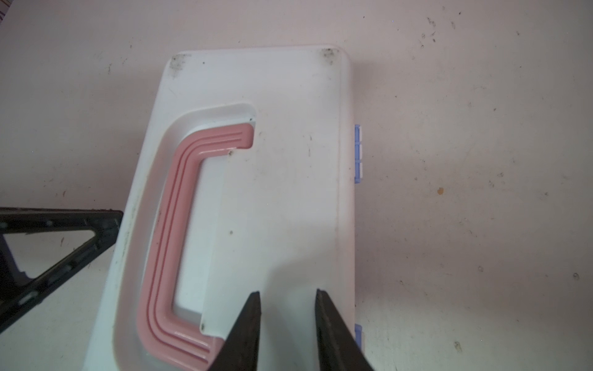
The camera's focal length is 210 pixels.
Question: Gripper-to-recessed pink handle at (168, 240) alignment offset, please. Give it in centimeters.
Answer: left by 6.6, up by 0.6

Question: If I'm looking through this camera, how far away is the recessed pink handle at (168, 240)? Give it in centimeters.
Answer: 12.1

